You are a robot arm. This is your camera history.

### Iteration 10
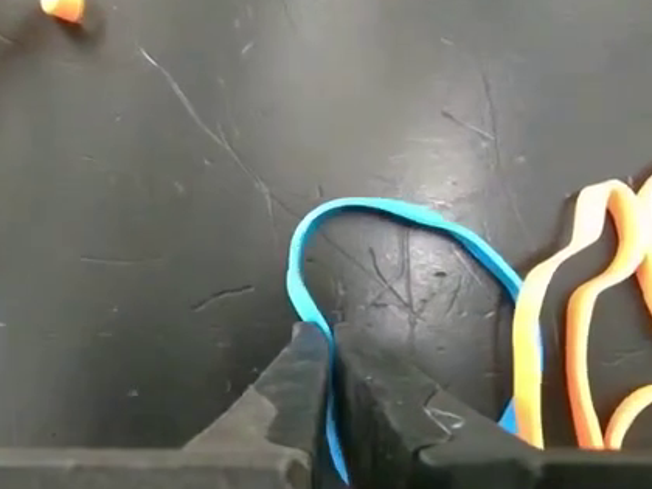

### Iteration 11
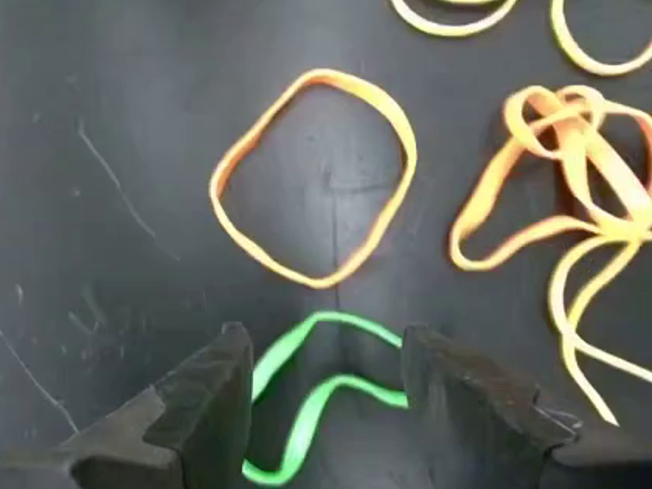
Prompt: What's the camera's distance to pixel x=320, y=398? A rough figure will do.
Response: Approximately 6 inches.

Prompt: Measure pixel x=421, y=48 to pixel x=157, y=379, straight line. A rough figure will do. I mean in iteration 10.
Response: Approximately 4 inches.

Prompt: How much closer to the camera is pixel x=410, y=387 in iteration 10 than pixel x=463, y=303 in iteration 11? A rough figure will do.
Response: 3 inches.

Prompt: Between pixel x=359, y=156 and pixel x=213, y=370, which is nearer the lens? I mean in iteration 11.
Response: Pixel x=213, y=370.

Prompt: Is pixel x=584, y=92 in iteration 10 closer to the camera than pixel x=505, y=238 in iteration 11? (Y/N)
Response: Y.

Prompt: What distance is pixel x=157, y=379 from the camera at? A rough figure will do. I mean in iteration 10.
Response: Approximately 4 inches.

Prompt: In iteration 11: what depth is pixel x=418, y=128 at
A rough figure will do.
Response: Approximately 6 inches.

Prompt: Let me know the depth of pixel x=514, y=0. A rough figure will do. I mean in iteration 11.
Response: Approximately 6 inches.

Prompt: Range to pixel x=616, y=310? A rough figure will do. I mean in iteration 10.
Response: Approximately 5 inches.

